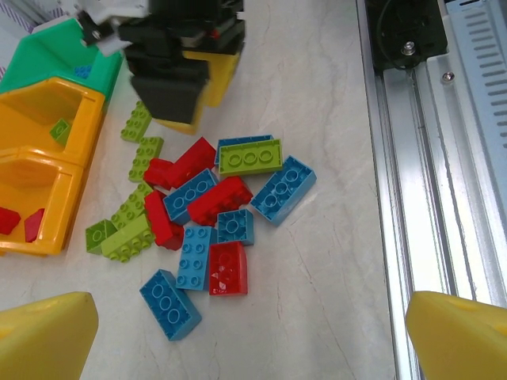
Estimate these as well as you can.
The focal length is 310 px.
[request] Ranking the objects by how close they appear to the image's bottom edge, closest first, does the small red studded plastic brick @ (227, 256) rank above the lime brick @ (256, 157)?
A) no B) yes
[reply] B)
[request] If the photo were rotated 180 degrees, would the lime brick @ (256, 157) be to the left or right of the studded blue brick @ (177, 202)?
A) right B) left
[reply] B)
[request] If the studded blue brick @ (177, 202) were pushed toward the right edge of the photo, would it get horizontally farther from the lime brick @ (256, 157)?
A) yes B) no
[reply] B)
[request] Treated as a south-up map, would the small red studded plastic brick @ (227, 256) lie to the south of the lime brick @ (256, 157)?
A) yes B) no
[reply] B)
